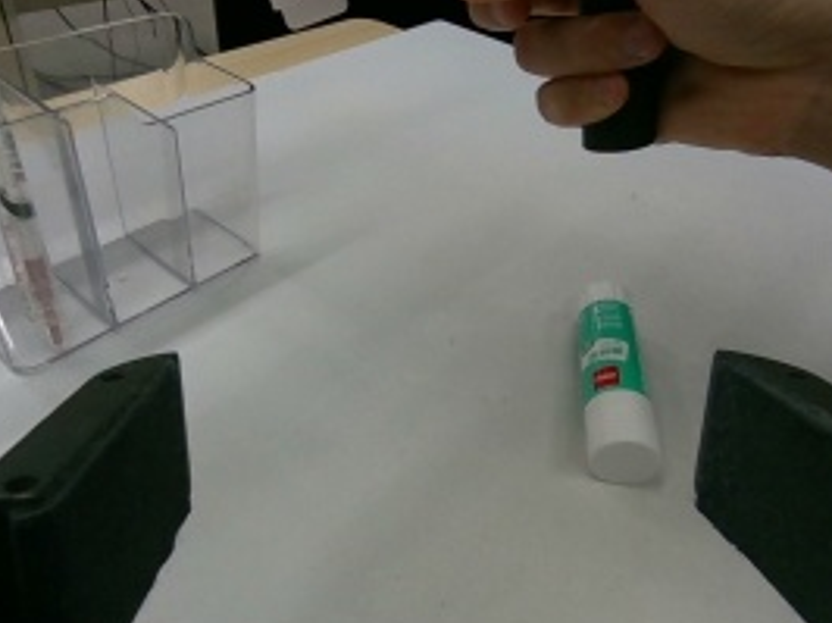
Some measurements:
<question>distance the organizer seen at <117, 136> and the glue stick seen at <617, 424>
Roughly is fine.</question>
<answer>21 centimeters</answer>
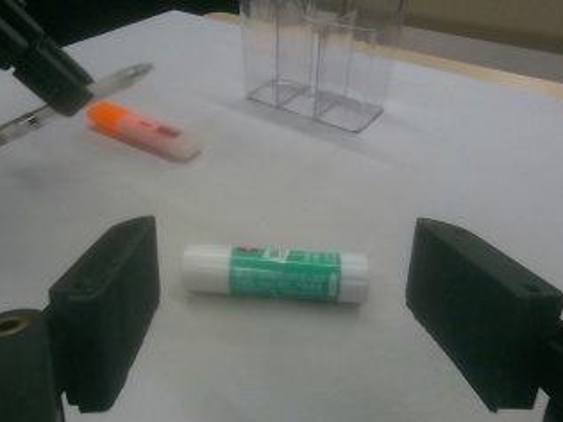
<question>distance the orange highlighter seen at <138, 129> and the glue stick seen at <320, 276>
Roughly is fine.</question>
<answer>21 centimeters</answer>
